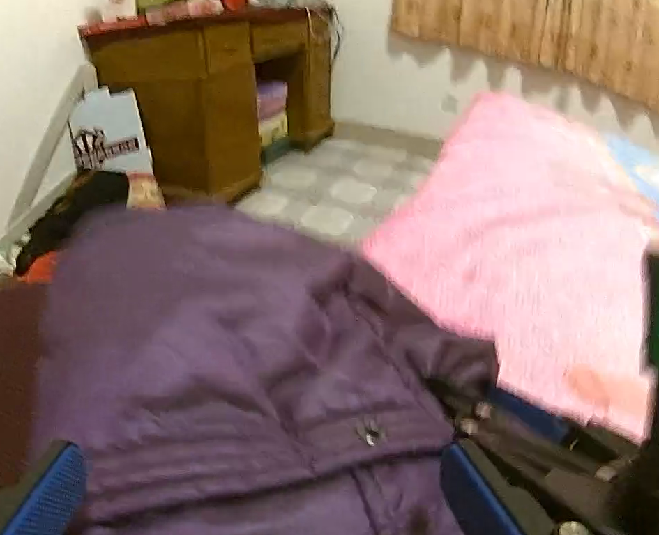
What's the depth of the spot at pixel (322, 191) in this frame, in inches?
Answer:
69.0 inches, roughly.
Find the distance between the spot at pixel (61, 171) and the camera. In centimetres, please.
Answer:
I'd say 131.4 centimetres.
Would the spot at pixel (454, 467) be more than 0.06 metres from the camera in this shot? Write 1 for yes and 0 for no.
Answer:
1
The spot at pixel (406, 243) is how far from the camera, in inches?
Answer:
About 14.3 inches from the camera.
